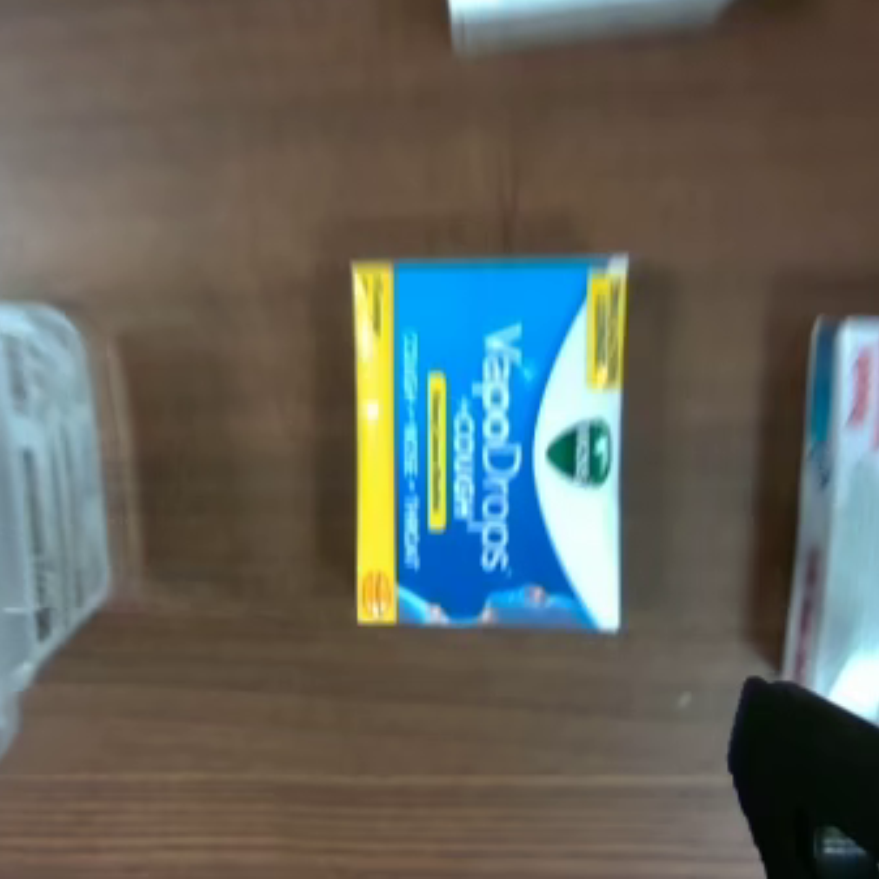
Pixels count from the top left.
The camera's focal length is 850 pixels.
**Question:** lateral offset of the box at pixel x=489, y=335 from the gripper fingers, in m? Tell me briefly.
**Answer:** 0.040 m to the right.

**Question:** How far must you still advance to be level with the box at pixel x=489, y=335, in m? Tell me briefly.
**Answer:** It's 0.163 m.

